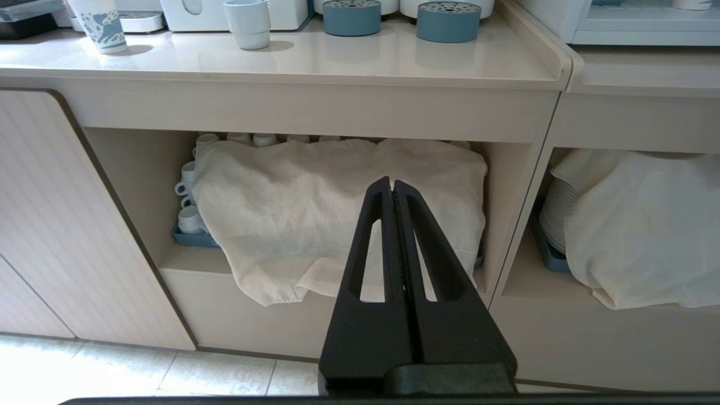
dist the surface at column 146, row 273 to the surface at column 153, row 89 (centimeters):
53.2
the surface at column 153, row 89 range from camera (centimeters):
62.4
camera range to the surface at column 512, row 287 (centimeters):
87.0
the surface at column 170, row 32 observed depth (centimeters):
80.4
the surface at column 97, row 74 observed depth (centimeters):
62.2
